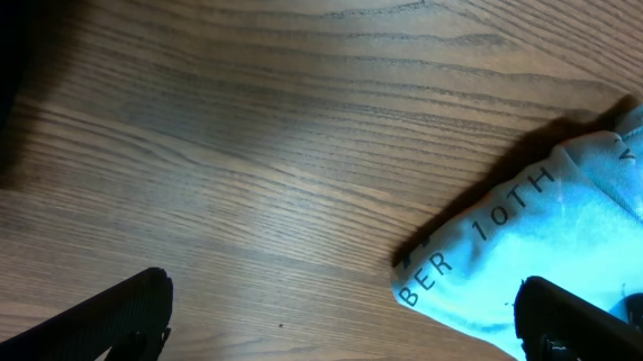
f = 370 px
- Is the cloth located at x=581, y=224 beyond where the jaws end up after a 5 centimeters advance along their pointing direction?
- Yes
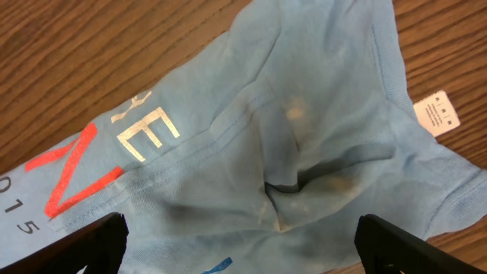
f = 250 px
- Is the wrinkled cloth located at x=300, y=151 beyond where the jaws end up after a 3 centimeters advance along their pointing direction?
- Yes
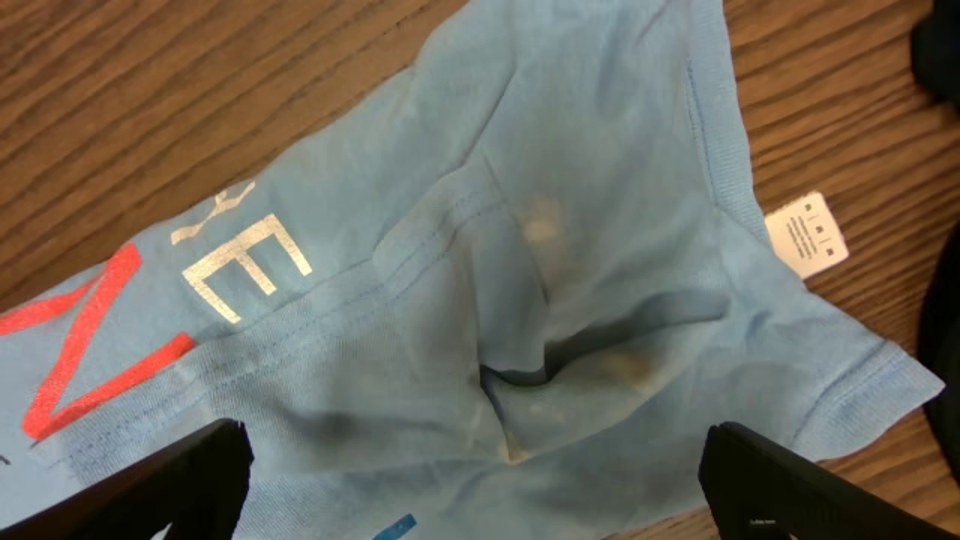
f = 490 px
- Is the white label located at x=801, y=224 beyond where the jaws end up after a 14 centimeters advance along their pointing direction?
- No
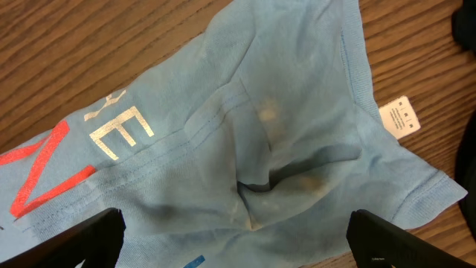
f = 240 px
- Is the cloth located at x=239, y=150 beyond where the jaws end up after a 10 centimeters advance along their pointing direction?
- No
